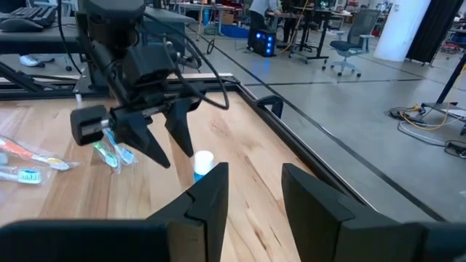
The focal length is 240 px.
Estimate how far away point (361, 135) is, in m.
2.35
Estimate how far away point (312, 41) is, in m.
5.25
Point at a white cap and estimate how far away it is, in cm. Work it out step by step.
Position in the image: (202, 156)
Edges: (194, 163), (213, 163)
Apparent size = 213 - 194 = 19 px
Actual size ≈ 2.2 cm
Distance = focal length × actual size / apparent size = 240 × 2.2 / 19 = 27.8 cm
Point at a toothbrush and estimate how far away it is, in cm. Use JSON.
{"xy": [12, 148], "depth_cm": 39.3}
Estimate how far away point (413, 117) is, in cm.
278.1
